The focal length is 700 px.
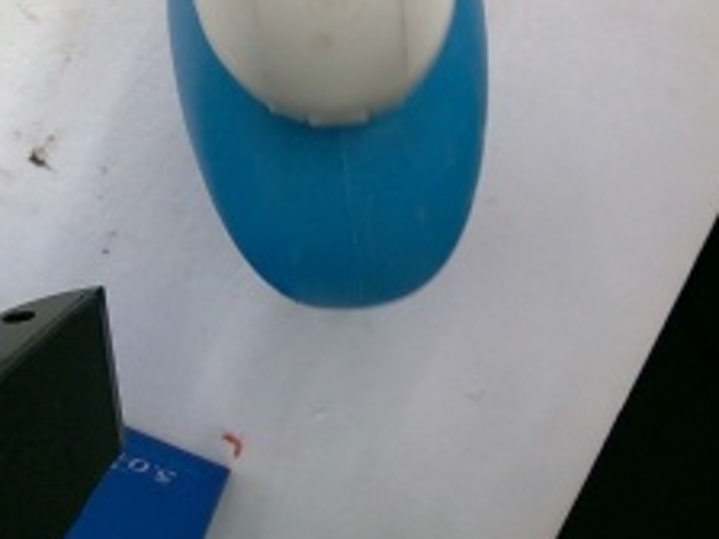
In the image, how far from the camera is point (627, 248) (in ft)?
0.936

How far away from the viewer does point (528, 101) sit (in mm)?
277

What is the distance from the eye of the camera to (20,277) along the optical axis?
279mm

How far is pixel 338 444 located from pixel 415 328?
5.9cm

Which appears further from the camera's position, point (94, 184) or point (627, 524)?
point (627, 524)

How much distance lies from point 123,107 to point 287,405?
0.439 ft

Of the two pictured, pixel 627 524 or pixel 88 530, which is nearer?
pixel 88 530

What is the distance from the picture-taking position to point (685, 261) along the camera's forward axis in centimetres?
28.6

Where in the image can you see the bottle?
(332, 139)

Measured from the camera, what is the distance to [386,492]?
0.963 feet

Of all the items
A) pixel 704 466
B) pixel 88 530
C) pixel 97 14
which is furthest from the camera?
pixel 704 466

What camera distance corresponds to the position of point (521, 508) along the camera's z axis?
296 mm

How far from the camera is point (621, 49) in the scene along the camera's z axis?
27.6 centimetres

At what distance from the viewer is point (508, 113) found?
27.8 cm

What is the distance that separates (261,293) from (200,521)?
0.090 meters

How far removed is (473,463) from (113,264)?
169 mm

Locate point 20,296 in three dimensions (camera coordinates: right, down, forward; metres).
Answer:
(-0.134, 0.011, 0.280)

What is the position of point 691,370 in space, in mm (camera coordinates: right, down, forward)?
(201, 61, 410)
